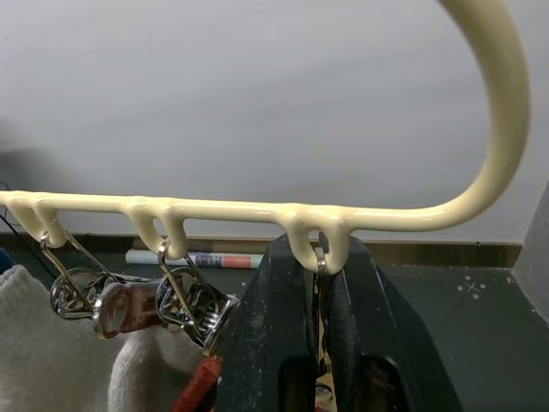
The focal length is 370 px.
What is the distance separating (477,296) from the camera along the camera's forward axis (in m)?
0.981

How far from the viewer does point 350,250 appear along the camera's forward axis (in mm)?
81

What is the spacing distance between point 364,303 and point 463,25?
0.162 ft

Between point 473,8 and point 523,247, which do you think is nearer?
point 473,8

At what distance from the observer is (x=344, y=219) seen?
72 millimetres

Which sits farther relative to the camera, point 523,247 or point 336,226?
point 523,247

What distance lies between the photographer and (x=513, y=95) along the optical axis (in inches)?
2.35

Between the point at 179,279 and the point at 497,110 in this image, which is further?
the point at 179,279

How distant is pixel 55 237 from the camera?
99 millimetres

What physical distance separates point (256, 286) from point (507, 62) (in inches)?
2.32

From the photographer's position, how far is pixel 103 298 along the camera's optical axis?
0.340ft

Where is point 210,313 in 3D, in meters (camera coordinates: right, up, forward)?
(-0.017, -0.029, 0.100)

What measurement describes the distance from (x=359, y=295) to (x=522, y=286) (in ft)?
3.818

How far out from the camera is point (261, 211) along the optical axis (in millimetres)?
77

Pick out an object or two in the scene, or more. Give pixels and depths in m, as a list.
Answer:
- end clip (324, 261): 0.078 m

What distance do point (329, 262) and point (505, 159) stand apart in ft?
0.124

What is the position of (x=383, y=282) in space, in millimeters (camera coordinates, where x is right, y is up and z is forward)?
(22, -15, 73)

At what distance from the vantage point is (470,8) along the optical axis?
0.055m
